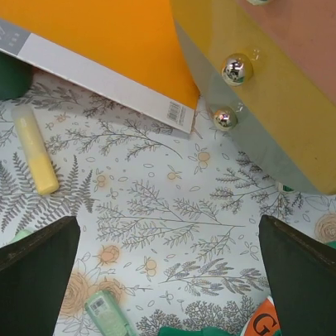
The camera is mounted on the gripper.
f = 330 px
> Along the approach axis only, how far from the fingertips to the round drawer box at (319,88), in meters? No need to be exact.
Around 0.08 meters.
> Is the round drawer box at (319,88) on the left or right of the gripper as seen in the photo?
Right.
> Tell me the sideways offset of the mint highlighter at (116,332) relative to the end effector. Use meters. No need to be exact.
Left 0.05 meters.
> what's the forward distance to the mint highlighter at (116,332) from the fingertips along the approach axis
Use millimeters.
Around 6 millimeters.
